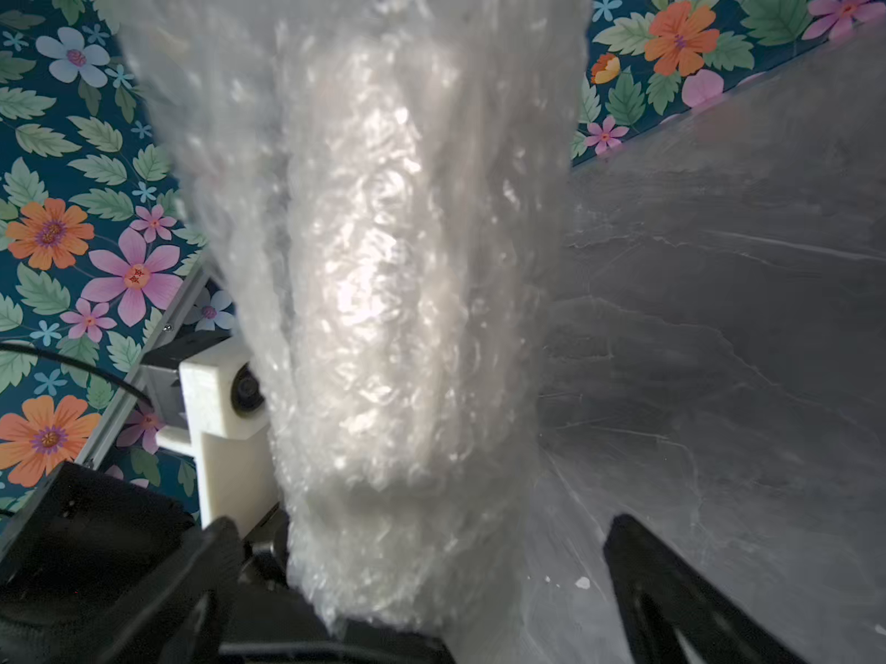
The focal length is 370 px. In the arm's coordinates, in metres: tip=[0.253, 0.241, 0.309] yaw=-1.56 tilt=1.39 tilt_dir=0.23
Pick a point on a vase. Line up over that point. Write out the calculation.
Vase: pixel (377, 275)
Where the gripper would land: below the image
Gap right in the image ≈ 0.040 m
Gap up in the image ≈ 0.023 m
Image right, in the arm's axes = (cos(yaw), sin(yaw)) = (cos(-1.56), sin(-1.56)) = (0.011, -1.000)
Image up, in the arm's axes = (-sin(yaw), cos(yaw)) = (1.000, 0.011)
Move = gap right * image right + gap up * image up = 0.040 * (0.011, -1.000) + 0.023 * (1.000, 0.011) = (0.023, -0.040) m
Goal = tip + move = (0.253, 0.241) + (0.023, -0.040) = (0.276, 0.201) m
Length of the move = sqrt(0.023^2 + (-0.040)^2) = 0.046 m
Already lined up (within 0.02 m)? 0.046 >= 0.02, so no
